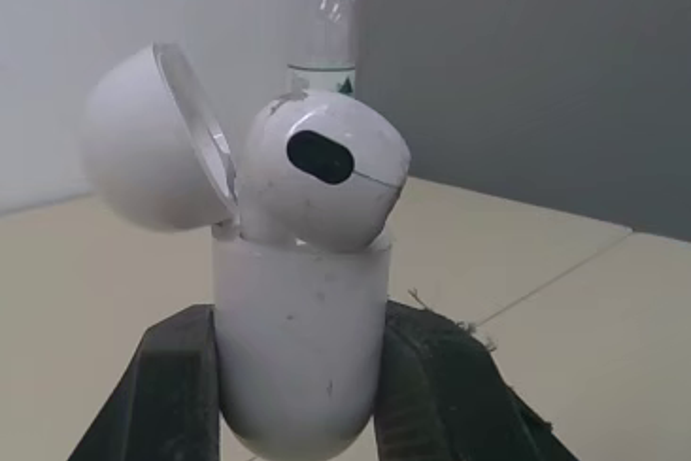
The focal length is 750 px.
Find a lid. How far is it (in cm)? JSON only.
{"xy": [148, 138], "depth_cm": 7.7}
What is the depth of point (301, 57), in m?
0.707
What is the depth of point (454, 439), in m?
0.067
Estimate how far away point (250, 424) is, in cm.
8.7
